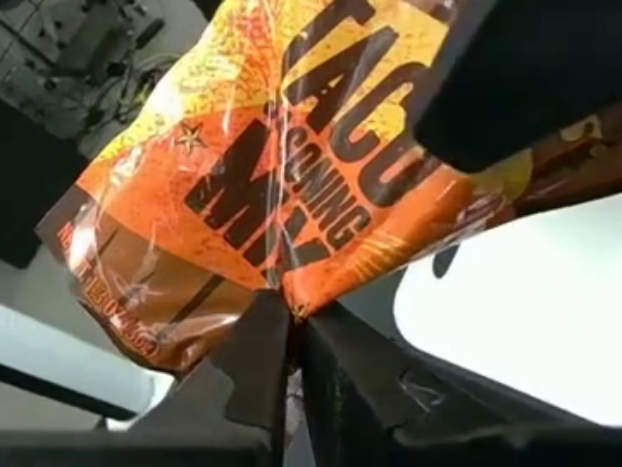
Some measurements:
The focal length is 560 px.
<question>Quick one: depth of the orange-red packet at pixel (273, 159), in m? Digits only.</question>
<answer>0.103</answer>
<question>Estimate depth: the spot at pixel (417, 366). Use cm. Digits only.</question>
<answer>7.6</answer>
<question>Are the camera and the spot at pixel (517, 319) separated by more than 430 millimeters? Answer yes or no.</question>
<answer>No</answer>
